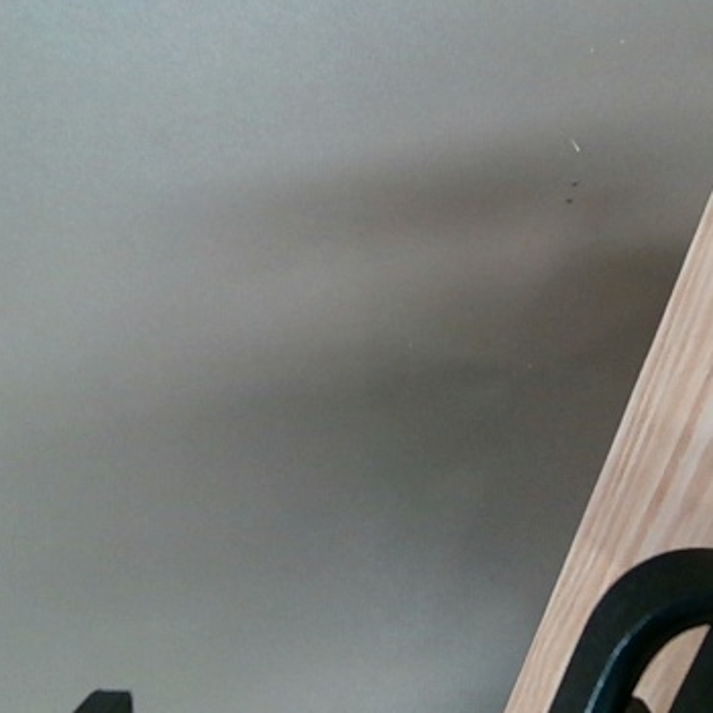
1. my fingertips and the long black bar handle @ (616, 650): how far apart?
Right now, the long black bar handle @ (616, 650) is 0.057 m from the gripper tips.
